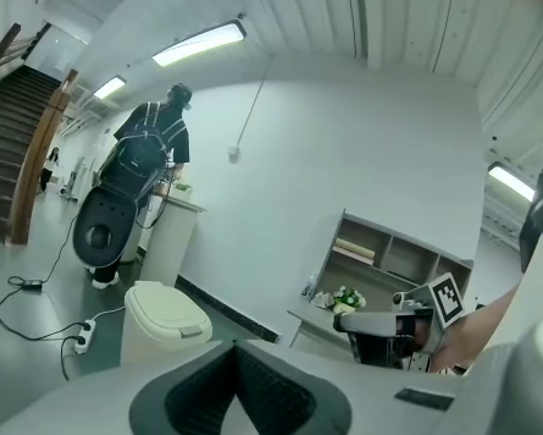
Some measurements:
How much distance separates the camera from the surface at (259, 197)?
149.9 cm.
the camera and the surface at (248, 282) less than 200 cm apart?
Yep.
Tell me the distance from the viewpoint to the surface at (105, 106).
316.2 cm.
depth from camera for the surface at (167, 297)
50.8 cm.
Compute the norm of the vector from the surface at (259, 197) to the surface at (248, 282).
68.9 cm.
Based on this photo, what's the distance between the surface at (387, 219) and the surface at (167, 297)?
133.1 cm.
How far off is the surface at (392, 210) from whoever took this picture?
118.6 cm.
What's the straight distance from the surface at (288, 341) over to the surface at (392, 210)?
115.8 cm.
